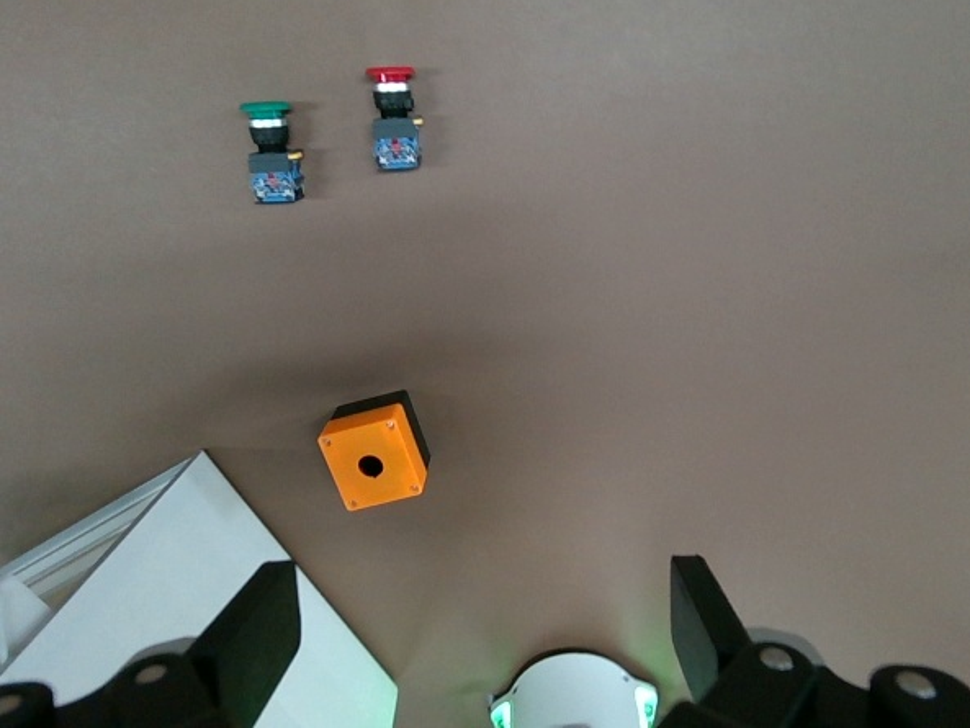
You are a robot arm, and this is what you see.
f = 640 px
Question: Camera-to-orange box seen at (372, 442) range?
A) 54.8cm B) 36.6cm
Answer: A)

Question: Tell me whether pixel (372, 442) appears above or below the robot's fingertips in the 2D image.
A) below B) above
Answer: B)

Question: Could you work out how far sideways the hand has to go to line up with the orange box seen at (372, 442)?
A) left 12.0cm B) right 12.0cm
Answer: A)

